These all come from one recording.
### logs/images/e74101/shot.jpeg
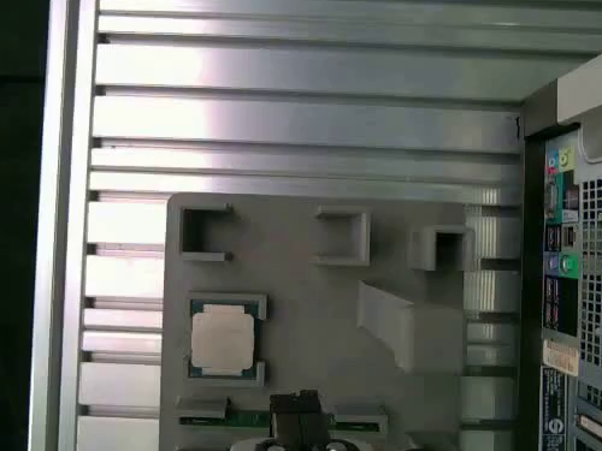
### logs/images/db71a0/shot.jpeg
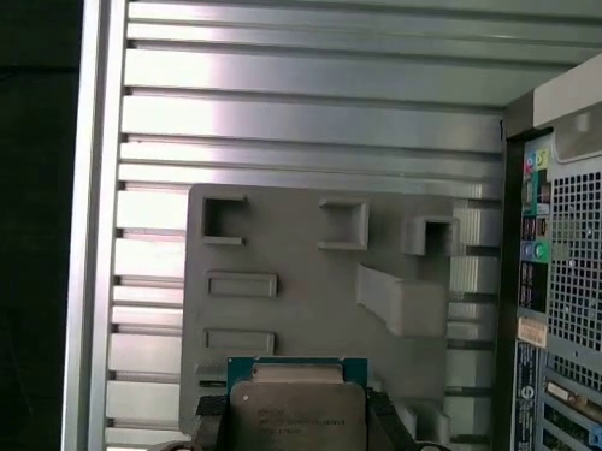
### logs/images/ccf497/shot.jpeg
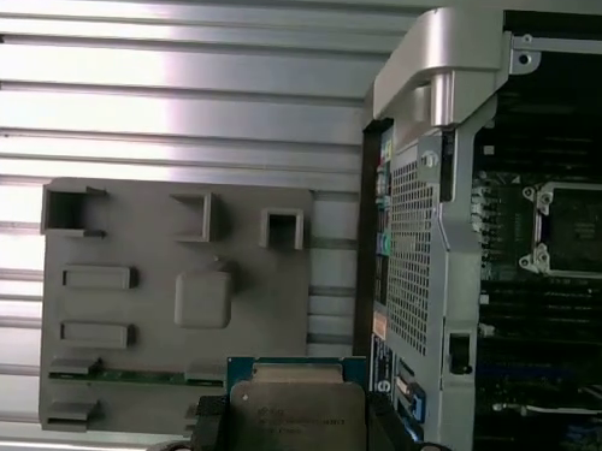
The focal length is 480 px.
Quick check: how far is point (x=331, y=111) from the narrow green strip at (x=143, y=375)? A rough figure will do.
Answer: As the crow flies, point (x=331, y=111) to the narrow green strip at (x=143, y=375) is 10 inches.
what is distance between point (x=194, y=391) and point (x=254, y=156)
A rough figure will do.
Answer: distance from point (x=194, y=391) to point (x=254, y=156) is roughly 8 inches
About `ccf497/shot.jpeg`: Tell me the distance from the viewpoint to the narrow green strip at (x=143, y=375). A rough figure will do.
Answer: The estimated depth of the narrow green strip at (x=143, y=375) from the camera is 15 inches.
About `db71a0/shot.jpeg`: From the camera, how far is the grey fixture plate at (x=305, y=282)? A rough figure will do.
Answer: As far as I can tell, the grey fixture plate at (x=305, y=282) is 16 inches from the camera.
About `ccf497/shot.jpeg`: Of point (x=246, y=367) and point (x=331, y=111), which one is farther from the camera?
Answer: Ranking point (x=331, y=111) and point (x=246, y=367) by depth, the farther comes out as point (x=331, y=111).
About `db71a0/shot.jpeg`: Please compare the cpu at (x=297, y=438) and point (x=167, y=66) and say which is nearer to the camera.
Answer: Weighing the cpu at (x=297, y=438) against point (x=167, y=66) for camera distance, the nearer is the cpu at (x=297, y=438).
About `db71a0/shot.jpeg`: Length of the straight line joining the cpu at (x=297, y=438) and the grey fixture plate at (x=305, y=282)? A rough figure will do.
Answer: The estimated distance from the grey fixture plate at (x=305, y=282) to the cpu at (x=297, y=438) is 10 inches.
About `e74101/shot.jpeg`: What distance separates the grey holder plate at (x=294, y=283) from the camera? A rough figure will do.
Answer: Measured from the camera, the grey holder plate at (x=294, y=283) is 14 inches away.
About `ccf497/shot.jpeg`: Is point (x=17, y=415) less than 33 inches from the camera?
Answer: yep
